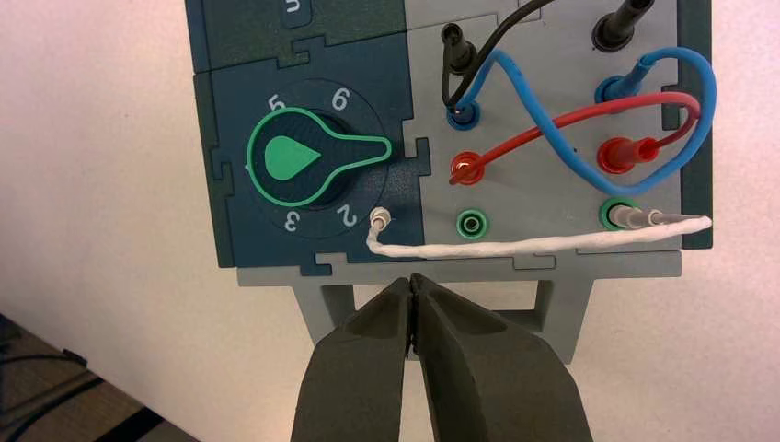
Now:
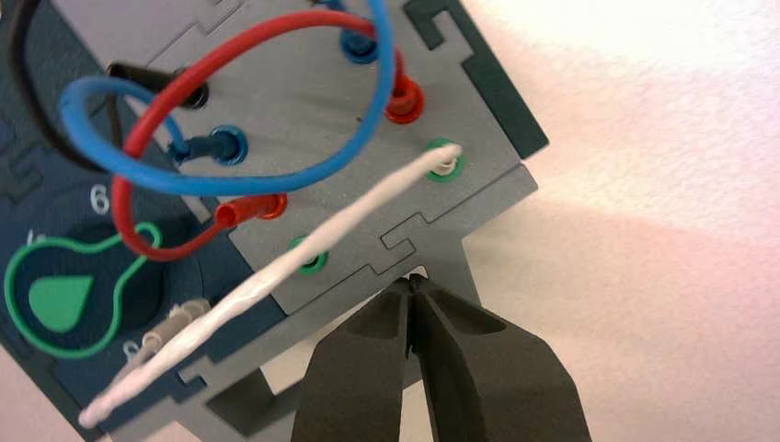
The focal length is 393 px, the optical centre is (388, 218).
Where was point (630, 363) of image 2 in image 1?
out of view
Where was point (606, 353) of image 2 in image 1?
out of view
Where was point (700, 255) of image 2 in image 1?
out of view
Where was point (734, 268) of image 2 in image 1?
out of view
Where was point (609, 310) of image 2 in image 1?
out of view
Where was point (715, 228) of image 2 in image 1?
out of view
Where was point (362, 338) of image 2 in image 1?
on the gripper
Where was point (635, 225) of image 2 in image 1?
out of view
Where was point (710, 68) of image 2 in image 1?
out of view
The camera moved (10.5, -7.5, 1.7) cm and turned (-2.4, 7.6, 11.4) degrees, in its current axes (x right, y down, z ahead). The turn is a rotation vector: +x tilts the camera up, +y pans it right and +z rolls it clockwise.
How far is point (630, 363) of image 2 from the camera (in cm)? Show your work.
Match in image 1: out of view, so can't triangulate
Estimated depth ≈ 22.8 cm
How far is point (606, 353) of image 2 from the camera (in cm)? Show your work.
Match in image 1: out of view, so can't triangulate
Estimated depth ≈ 22.8 cm
